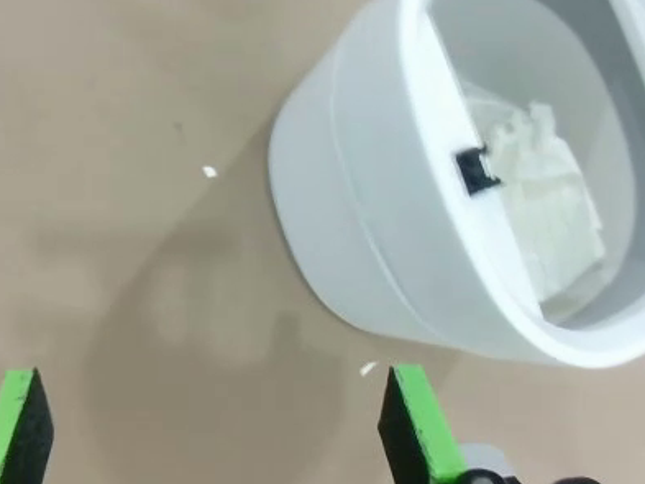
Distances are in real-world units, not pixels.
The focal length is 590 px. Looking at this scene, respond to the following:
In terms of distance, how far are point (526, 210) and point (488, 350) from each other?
0.179 feet

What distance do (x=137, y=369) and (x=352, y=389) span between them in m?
0.096

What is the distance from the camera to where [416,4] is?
0.454 ft

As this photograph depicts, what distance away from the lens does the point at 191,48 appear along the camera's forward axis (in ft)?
0.835

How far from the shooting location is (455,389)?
11.19 inches

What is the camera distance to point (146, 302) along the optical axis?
0.240 m

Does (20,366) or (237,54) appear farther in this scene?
(237,54)

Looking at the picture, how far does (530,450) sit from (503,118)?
0.585 feet

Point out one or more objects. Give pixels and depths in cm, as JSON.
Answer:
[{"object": "white bin", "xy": [401, 260], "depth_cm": 17.3}]

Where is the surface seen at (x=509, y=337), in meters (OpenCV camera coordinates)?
(0.049, 0.024, 0.149)

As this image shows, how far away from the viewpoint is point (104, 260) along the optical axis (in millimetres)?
236

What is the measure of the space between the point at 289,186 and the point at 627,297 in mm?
135

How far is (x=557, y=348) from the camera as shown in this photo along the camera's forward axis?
14.3cm

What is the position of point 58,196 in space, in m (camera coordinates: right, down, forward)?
(-0.109, -0.019, 0.231)

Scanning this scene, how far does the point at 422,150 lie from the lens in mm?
140

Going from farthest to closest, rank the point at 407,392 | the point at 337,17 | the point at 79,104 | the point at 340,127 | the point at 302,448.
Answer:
the point at 337,17, the point at 302,448, the point at 79,104, the point at 340,127, the point at 407,392

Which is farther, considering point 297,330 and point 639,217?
point 297,330

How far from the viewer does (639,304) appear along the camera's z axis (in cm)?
17.2
